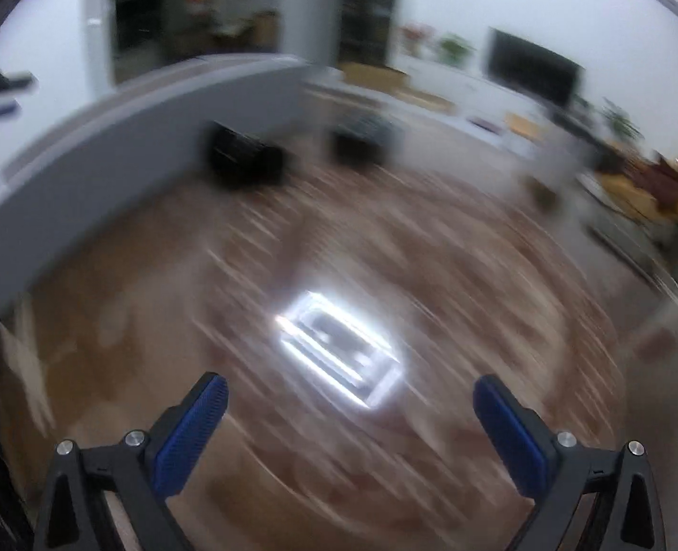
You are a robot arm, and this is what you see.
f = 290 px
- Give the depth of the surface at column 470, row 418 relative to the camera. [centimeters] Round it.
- 14 cm from the camera.
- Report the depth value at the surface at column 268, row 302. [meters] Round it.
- It's 0.19 m away.
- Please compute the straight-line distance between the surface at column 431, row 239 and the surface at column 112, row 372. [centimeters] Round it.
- Straight line: 26 cm.
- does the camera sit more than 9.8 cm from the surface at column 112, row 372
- Yes
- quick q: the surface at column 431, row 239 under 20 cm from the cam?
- No
